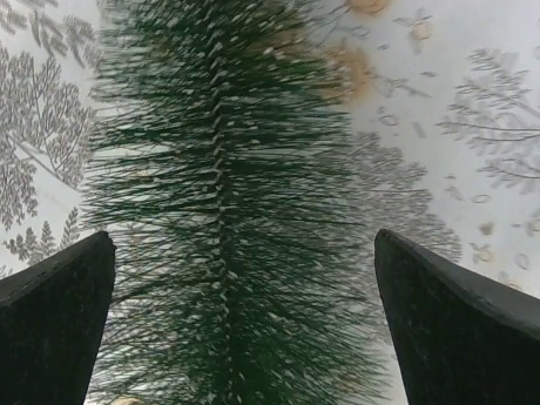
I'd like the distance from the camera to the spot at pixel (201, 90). 233mm.
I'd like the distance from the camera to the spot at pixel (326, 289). 251mm.
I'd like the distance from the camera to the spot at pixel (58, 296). 103mm.
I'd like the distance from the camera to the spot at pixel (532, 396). 70mm.
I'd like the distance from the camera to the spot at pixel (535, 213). 231mm.
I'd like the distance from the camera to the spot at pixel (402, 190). 235mm.
